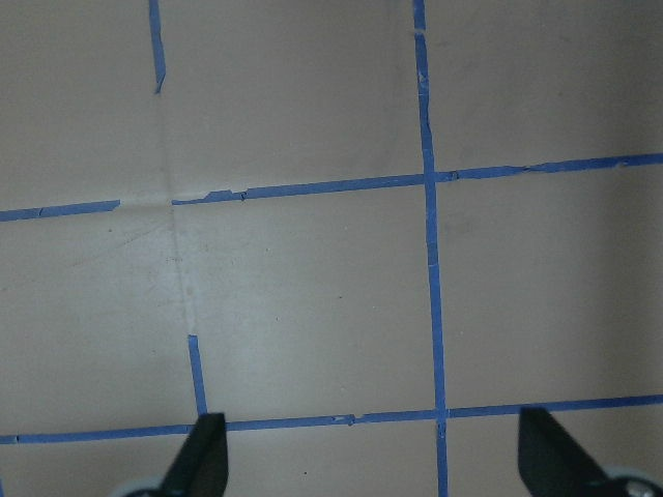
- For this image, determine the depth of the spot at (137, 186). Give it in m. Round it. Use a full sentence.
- The depth of the spot at (137, 186) is 0.47 metres.
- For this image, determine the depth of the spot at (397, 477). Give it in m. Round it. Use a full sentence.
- Measured from the camera, the spot at (397, 477) is 0.51 metres away.
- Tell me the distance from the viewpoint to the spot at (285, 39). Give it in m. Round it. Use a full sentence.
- Measured from the camera, the spot at (285, 39) is 0.45 metres away.
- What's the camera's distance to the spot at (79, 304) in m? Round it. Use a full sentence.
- The spot at (79, 304) has a depth from the camera of 0.49 metres.
